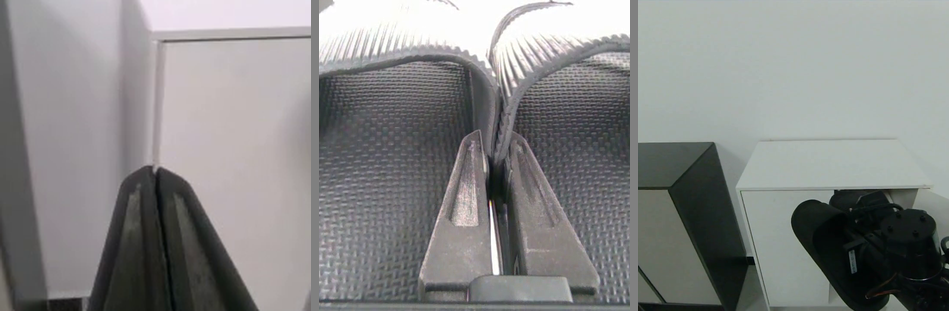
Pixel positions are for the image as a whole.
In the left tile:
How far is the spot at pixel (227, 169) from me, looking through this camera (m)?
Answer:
0.573 m.
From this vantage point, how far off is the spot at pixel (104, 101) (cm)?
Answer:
80.4 cm.
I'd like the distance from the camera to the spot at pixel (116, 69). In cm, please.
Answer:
77.8 cm.
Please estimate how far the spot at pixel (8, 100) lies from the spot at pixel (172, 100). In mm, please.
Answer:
274 mm.
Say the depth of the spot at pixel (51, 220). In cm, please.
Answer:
92.2 cm.
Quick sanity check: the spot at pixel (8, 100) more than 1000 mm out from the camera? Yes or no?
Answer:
No.
